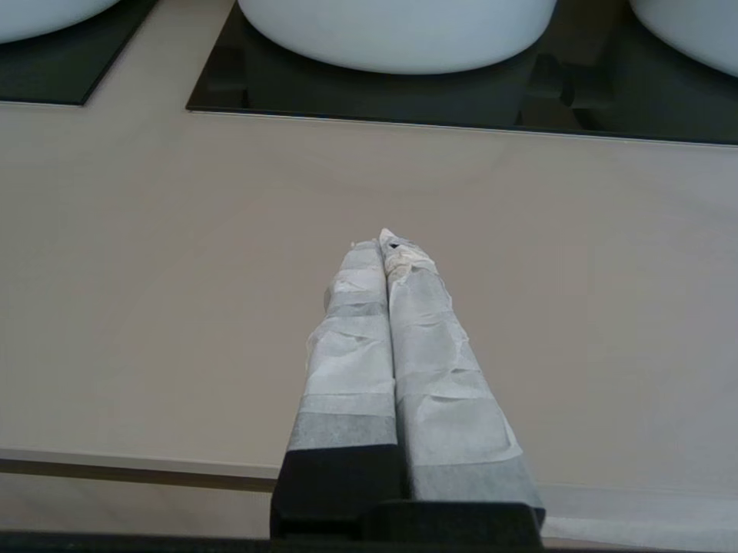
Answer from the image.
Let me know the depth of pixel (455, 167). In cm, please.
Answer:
roughly 35.4 centimeters
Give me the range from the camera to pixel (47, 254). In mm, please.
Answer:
roughly 286 millimeters
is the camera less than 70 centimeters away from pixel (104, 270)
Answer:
yes
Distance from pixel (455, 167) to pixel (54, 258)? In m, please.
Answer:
roughly 0.267 meters
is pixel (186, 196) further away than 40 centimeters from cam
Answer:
no
